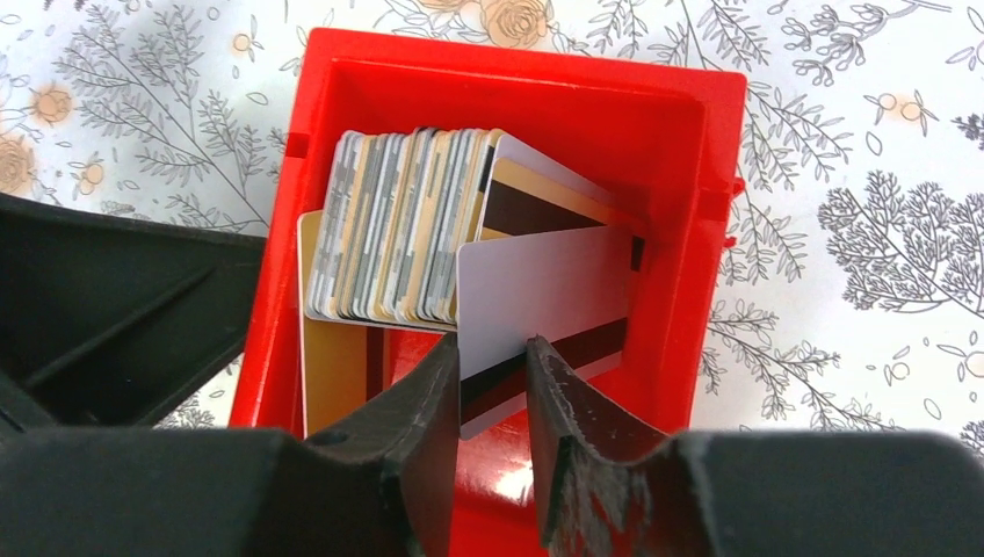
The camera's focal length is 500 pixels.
[request] Is the gap between the fingertips and the red plastic bin at pixel x=637, y=122 smaller than 3 centimetres?
A. No B. Yes
[reply] A
